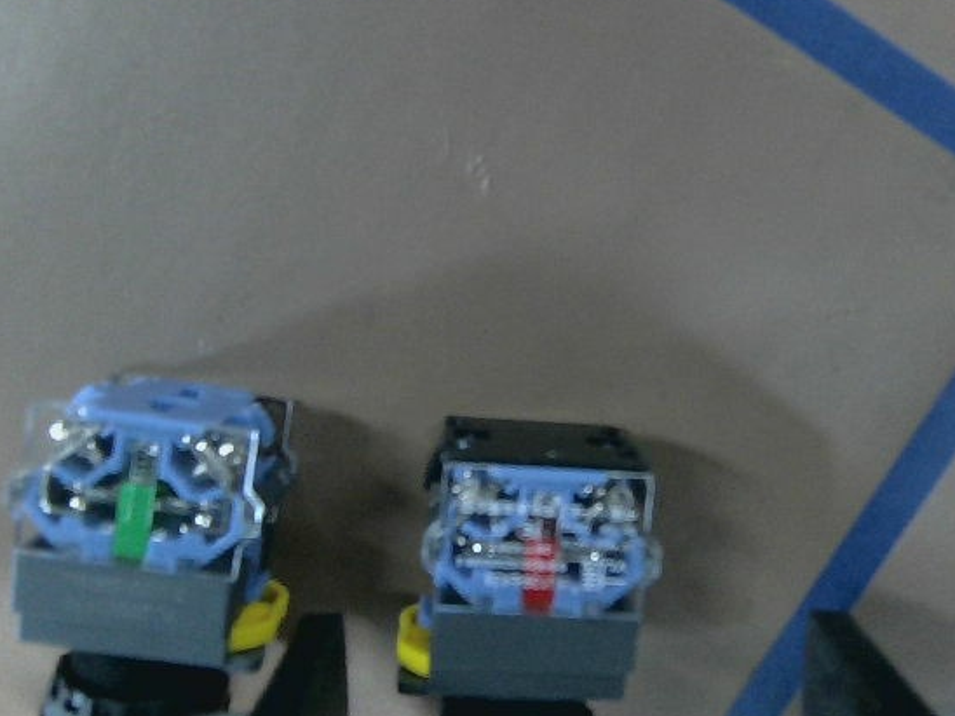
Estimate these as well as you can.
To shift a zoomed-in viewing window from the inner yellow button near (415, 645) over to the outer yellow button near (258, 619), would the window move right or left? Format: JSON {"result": "left"}
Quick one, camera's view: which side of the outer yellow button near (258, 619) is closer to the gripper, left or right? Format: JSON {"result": "right"}
